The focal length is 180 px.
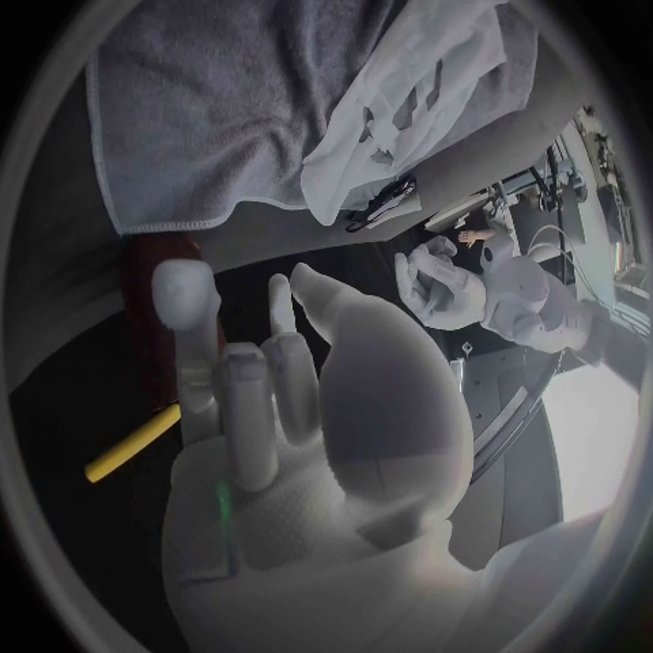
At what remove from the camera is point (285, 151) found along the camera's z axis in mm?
107

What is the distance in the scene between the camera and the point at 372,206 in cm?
25.7

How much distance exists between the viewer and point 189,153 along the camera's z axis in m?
0.069

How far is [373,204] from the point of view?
0.254 meters

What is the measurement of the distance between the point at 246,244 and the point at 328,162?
0.133 meters

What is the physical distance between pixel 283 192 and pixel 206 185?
0.248 ft

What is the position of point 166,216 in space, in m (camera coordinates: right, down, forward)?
(-0.105, -0.060, 0.090)

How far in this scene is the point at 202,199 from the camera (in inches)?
3.85

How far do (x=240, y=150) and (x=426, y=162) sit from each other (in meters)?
0.241

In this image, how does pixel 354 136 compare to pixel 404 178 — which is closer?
pixel 354 136

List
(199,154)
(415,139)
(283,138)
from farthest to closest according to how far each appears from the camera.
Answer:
(415,139), (283,138), (199,154)

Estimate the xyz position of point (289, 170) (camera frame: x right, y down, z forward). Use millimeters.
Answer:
(-26, -101, 128)

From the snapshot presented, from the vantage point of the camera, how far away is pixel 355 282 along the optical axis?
97.4 cm

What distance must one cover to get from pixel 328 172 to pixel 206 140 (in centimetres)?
10.1

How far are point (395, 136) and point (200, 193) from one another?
167mm

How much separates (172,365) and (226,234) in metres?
0.123

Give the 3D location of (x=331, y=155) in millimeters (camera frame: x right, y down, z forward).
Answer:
(9, -111, 125)

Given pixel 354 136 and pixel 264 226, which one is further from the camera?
pixel 264 226

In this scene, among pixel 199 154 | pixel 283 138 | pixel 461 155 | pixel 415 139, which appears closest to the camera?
pixel 199 154

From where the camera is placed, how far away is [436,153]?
6.53 inches

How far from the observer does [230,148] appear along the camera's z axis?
0.272 ft

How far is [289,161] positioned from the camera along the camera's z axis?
118mm

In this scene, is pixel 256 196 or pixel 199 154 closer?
pixel 199 154
